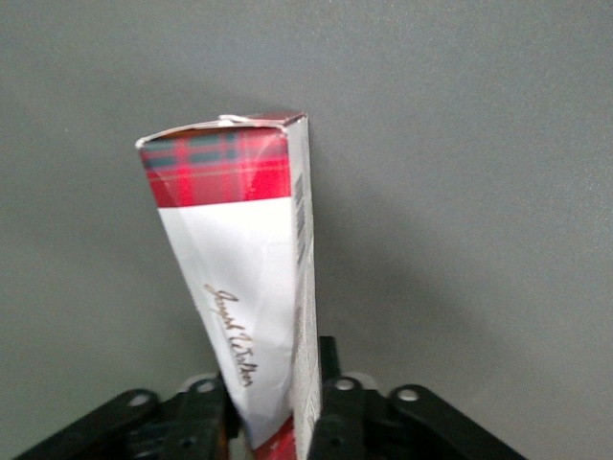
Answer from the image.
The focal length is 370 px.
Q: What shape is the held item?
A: It is a long box that looks narrower toward the gripper.
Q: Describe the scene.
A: A black gripper holds a slightly worn carton in front of a plain grey surface. The carton is mostly white, with a red tartan band at its top end and gold script reading "Walker" along its side. Nothing else is in view.
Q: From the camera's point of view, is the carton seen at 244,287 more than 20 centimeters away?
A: No.
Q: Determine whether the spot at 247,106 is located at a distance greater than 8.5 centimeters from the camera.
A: Yes.
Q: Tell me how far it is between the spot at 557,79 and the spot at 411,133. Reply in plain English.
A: In the real scene, the spot at 557,79 and the spot at 411,133 are separated by 7 centimeters, point to point.
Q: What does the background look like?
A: It is a plain, smooth grey surface with a soft shadow on it.
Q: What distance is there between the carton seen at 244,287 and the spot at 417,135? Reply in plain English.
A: The Euclidean distance from the carton seen at 244,287 to the spot at 417,135 measures 12 centimeters.
